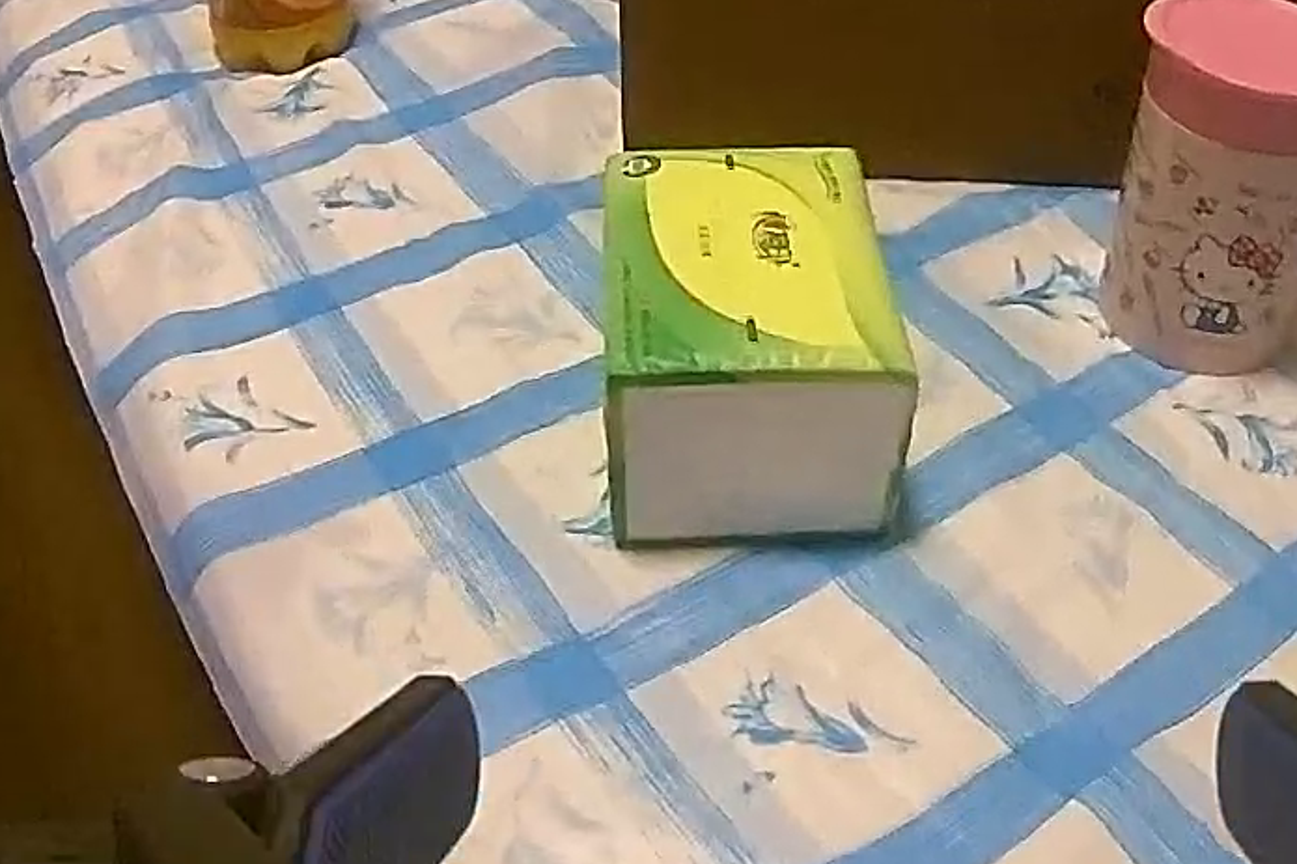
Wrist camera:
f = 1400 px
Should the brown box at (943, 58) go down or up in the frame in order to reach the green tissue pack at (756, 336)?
down

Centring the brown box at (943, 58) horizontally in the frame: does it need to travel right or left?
left

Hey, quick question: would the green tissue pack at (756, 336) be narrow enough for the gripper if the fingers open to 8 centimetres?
no

